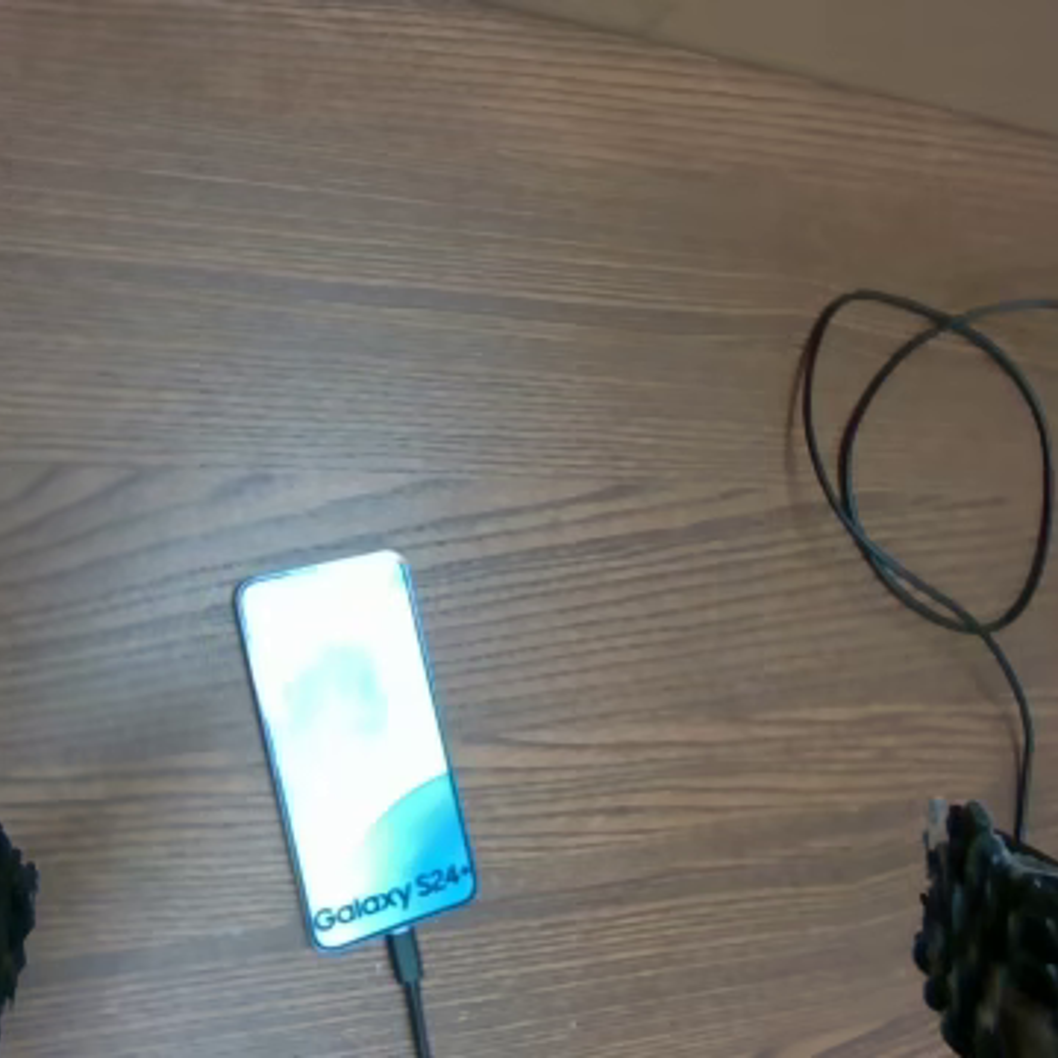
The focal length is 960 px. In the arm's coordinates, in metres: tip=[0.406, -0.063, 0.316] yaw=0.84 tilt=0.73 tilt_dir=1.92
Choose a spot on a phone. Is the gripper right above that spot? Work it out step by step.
Phone: at (327, 615)
Going straight down, the gripper lands at: (171, 739)
Offset right in the image ≈ 0.061 m
Offset up in the image ≈ 0.052 m
Image right, in the arm's axes = (cos(yaw), sin(yaw)) = (cos(0.84), sin(0.84)) = (0.667, 0.745)
Image up, in the arm's axes = (-sin(yaw), cos(yaw)) = (-0.745, 0.667)
Move = offset right * image right + offset up * image up = 0.061 * (0.667, 0.745) + 0.052 * (-0.745, 0.667) = (0.002, 0.080) m
New position = tip + move = (0.406, -0.063) + (0.002, 0.080) = (0.408, 0.017) m
Distance to move = sqrt(0.002^2 + 0.080^2) = 0.080 m
Lined up (within 0.02 m)? 0.080 >= 0.02, so no
